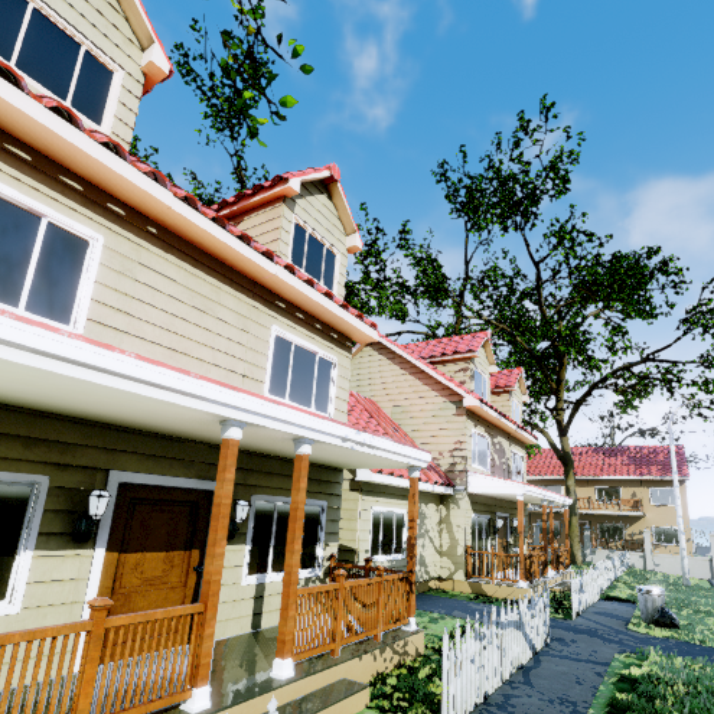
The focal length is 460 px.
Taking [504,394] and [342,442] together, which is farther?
[504,394]

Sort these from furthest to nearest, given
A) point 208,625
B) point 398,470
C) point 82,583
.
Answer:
point 398,470 → point 82,583 → point 208,625

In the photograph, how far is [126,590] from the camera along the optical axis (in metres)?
5.68

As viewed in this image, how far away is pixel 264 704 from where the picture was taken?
15.1 feet

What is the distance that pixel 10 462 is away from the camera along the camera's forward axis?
490 cm

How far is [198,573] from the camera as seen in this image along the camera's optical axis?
21.3 feet

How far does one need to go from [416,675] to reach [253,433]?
4403mm

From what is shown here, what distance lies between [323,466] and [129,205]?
5.47 m

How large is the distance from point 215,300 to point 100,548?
384cm

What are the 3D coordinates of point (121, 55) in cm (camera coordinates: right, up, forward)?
(-317, 404, 680)

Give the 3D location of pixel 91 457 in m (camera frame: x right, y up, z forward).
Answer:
(-3.15, -1.23, 5.55)

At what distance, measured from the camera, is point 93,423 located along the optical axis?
18.5ft

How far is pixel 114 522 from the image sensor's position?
5.68m

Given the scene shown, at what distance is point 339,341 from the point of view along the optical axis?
10148mm

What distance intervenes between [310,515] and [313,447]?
101 inches

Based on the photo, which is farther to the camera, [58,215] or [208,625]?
[58,215]

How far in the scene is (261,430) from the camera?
5.55 metres

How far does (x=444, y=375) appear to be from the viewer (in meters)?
16.7

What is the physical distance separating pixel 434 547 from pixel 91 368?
13338mm

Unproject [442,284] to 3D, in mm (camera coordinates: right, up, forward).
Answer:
(5277, 4281, 28562)

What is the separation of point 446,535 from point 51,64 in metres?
14.7

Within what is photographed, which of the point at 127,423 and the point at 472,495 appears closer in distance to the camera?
the point at 127,423

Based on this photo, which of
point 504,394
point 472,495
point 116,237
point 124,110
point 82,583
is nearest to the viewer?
point 82,583
